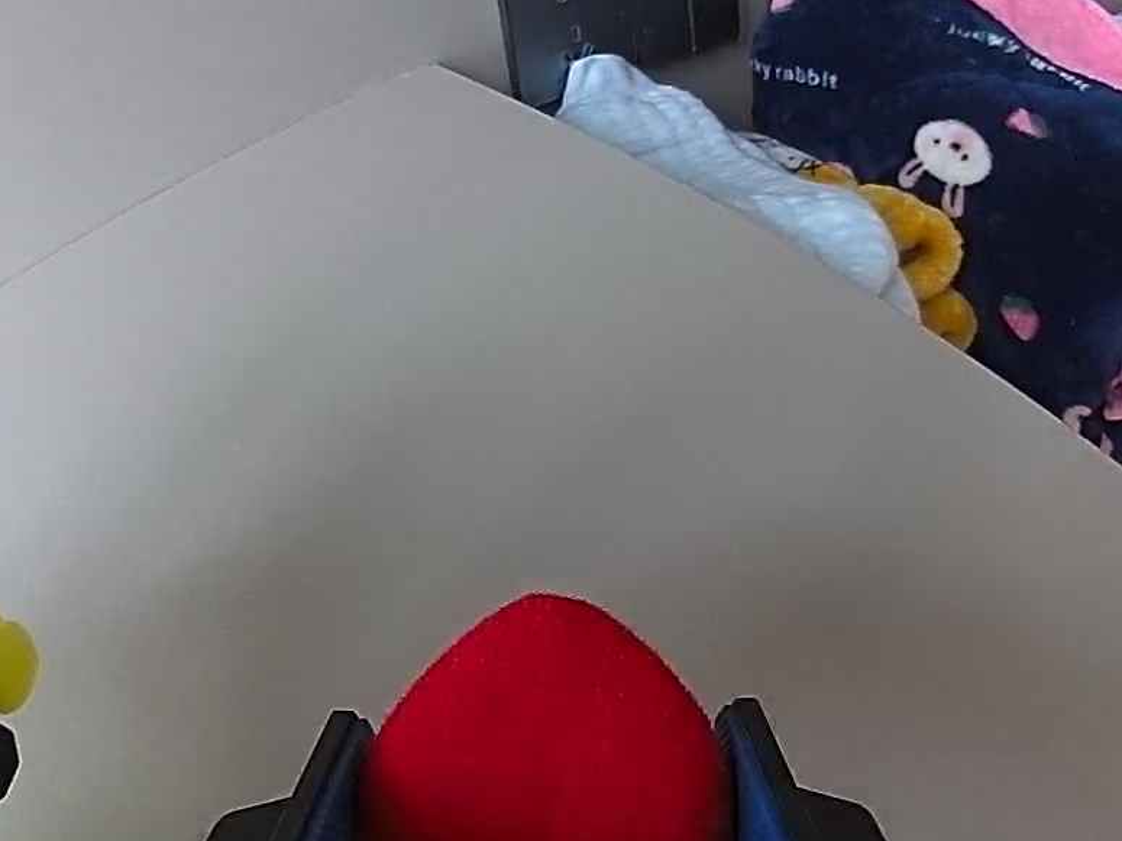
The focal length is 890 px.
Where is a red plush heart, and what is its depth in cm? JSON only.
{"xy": [547, 766], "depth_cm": 10.4}
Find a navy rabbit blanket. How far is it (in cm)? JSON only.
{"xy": [1079, 191], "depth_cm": 34.2}
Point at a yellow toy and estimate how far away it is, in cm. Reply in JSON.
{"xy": [925, 238], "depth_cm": 36.7}
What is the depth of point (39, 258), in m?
0.353
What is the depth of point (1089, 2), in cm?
41.2
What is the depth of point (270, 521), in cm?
24.1
